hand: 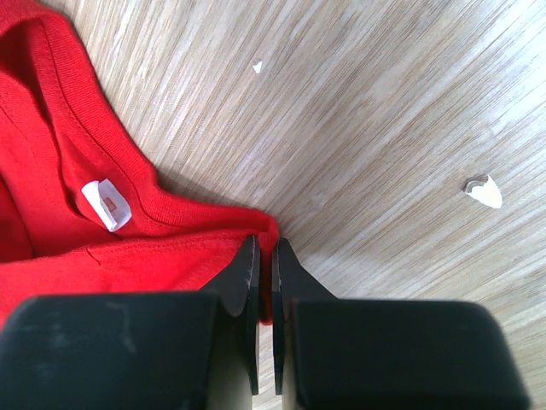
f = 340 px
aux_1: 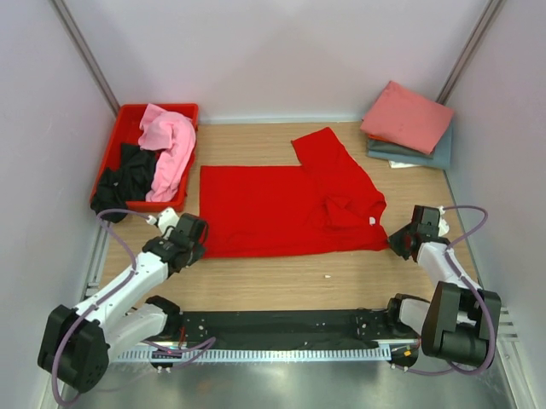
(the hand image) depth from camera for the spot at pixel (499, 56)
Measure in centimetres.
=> 9.5 centimetres
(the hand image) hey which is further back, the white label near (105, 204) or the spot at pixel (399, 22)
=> the white label near (105, 204)
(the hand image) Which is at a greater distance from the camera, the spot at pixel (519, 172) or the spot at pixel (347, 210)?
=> the spot at pixel (347, 210)
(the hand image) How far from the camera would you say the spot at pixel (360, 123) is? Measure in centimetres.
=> 11.7 centimetres
